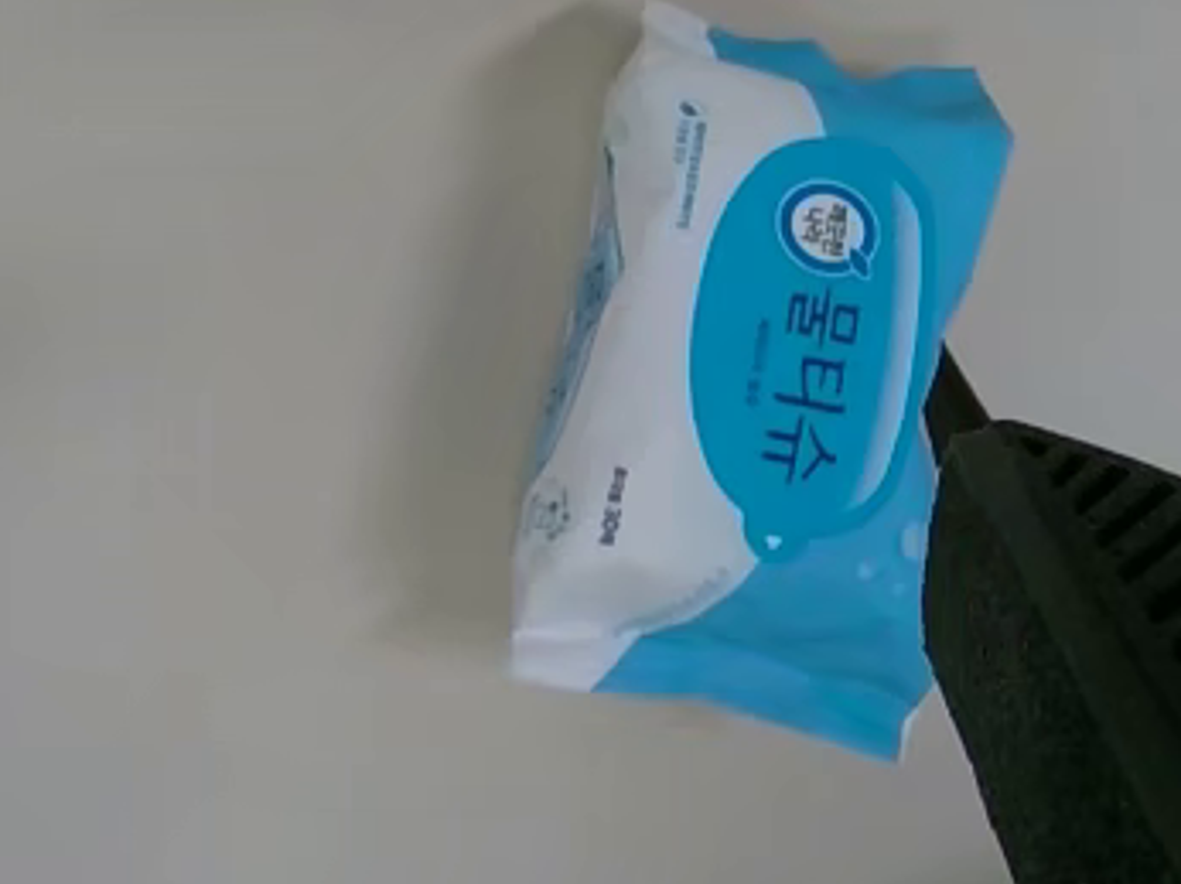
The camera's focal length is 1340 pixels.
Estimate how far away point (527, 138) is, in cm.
30.2
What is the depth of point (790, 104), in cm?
26.4
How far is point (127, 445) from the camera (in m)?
0.276
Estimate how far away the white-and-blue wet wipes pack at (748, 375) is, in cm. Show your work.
Real size ≈ 6.9 cm
Opposite edges: (569, 337), (919, 411)
Size in the image = √((919 − 569)² + (411 − 337)²) = 358 px
Distance from the camera = focal length × real size / size in the image = 1340 × 6.9 / 358 = 25.8 cm
